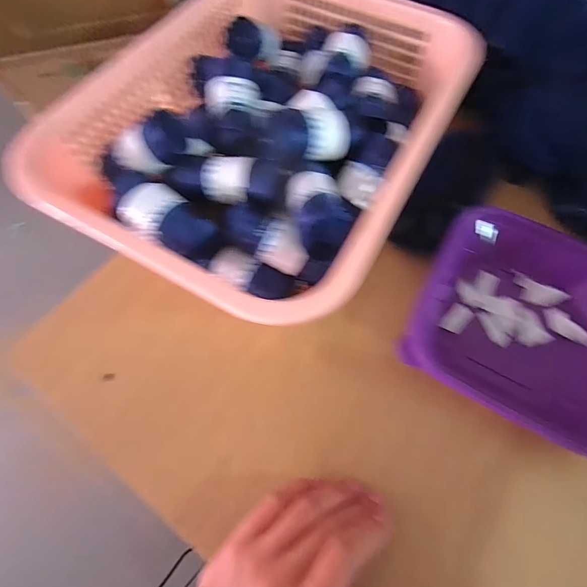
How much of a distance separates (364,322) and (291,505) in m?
0.16

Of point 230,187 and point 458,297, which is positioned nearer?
point 230,187

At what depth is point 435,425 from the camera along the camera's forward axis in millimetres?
281

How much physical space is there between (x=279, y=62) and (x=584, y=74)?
0.32 metres

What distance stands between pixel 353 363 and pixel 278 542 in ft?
0.47

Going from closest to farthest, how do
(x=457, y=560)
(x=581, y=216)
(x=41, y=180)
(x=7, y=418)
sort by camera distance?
(x=457, y=560), (x=41, y=180), (x=581, y=216), (x=7, y=418)

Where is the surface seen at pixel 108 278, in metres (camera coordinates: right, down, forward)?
(-0.176, -0.014, 0.332)

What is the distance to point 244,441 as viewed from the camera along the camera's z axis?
284 millimetres

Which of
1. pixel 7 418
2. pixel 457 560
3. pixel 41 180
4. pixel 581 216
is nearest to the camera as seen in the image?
pixel 457 560

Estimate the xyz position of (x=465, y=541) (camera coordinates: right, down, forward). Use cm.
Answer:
(12.9, 18.5, 25.3)

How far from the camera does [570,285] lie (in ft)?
1.03

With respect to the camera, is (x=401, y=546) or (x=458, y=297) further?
(x=458, y=297)

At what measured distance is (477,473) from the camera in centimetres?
26.8

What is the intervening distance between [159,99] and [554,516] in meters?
0.52

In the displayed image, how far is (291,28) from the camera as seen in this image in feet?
1.40

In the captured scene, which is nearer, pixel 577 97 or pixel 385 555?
pixel 385 555

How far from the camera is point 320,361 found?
0.31 m

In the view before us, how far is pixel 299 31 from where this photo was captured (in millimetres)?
431

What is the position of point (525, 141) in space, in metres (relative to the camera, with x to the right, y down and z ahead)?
(0.242, -0.159, 0.342)

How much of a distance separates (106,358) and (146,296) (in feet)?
0.21

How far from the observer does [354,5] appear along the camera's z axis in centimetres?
38.3

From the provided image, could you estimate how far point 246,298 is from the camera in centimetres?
22.3

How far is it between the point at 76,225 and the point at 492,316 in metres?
0.36
